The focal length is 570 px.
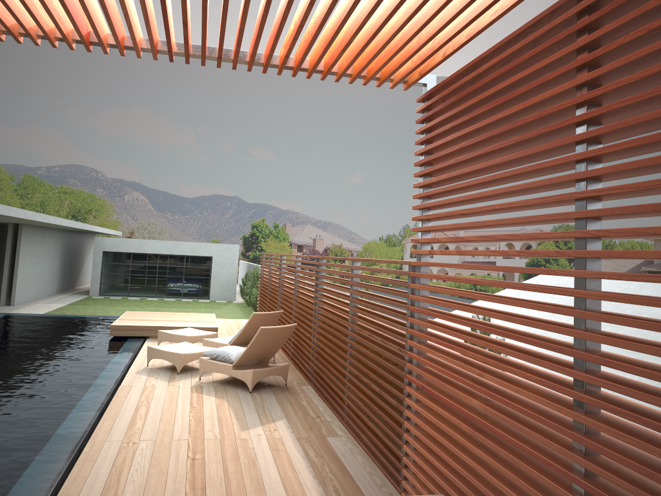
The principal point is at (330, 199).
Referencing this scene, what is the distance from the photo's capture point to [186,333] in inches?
394

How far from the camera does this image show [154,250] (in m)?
27.6

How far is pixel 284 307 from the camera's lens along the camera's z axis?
10402mm

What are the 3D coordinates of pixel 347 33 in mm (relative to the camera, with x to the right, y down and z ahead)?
(107, -1048, 3584)

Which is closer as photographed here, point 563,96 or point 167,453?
point 563,96

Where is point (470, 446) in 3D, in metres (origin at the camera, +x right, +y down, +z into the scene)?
(0.80, 1.41, 3.27)

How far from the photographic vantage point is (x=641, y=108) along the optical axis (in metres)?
2.28

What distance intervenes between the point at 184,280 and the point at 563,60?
88.2ft

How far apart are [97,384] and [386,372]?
13.9ft

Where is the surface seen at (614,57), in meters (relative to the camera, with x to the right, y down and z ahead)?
(1.22, -0.61, 2.44)

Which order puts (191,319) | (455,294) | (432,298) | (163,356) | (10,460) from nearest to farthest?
(455,294) → (432,298) → (10,460) → (163,356) → (191,319)

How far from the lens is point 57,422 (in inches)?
220

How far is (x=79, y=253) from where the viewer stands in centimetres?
3133

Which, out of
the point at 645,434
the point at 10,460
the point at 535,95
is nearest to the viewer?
the point at 645,434

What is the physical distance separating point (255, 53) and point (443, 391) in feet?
8.54

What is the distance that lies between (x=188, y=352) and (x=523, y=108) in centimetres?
653

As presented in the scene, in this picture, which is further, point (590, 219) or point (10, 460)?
point (10, 460)

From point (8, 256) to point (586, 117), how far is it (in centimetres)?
2240

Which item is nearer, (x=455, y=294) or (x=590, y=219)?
(x=590, y=219)

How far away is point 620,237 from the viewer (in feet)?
7.69

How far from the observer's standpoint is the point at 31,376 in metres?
7.42

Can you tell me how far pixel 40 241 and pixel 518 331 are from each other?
79.4ft

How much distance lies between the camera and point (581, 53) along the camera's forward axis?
2.60m
